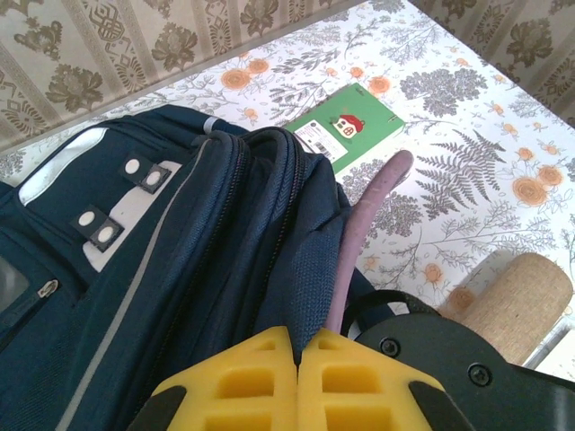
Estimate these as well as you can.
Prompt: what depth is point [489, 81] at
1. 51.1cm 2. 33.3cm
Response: 1.

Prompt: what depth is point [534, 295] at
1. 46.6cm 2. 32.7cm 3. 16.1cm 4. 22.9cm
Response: 2.

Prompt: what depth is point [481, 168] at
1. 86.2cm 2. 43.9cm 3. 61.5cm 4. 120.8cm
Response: 2.

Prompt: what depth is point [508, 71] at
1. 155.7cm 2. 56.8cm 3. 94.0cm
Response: 2.

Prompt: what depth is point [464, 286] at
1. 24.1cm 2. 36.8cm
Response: 2.

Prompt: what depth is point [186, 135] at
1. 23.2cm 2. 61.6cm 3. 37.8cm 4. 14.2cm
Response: 3.

